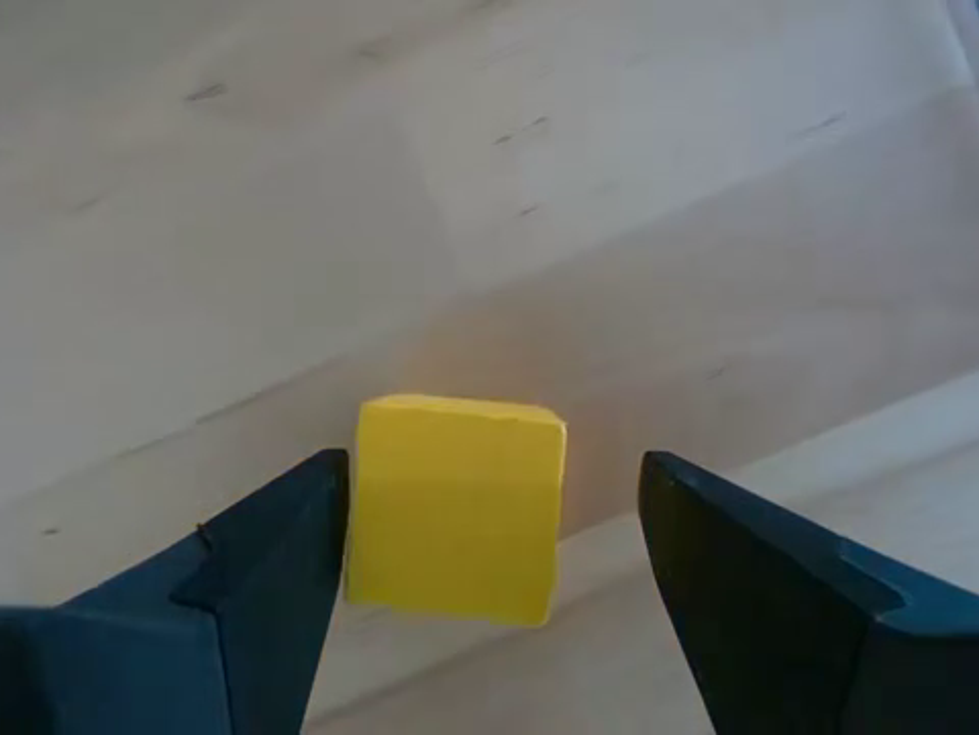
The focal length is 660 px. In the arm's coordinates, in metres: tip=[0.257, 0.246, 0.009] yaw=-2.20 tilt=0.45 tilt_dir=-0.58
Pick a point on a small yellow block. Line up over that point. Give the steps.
Small yellow block: pixel (455, 505)
Where the gripper would land: (491, 488)
Gap right in the image ≈ -0.006 m
Gap up in the image ≈ -0.002 m
Image right, in the arm's axes = (cos(yaw), sin(yaw)) = (cos(-2.20), sin(-2.20)) = (-0.589, -0.808)
Image up, in the arm's axes = (-sin(yaw), cos(yaw)) = (0.808, -0.589)
Move = gap right · image right + gap up · image up = -0.006 · (-0.589, -0.808) + (-0.002) · (0.808, -0.589) = (0.002, 0.006) m
New position = tip + move = (0.257, 0.246) + (0.002, 0.006) = (0.259, 0.252) m
Distance to move = √(0.002² + 0.006²) = 0.006 m
Lined up before the move (within 0.02 m)? 0.006 < 0.02, so yes
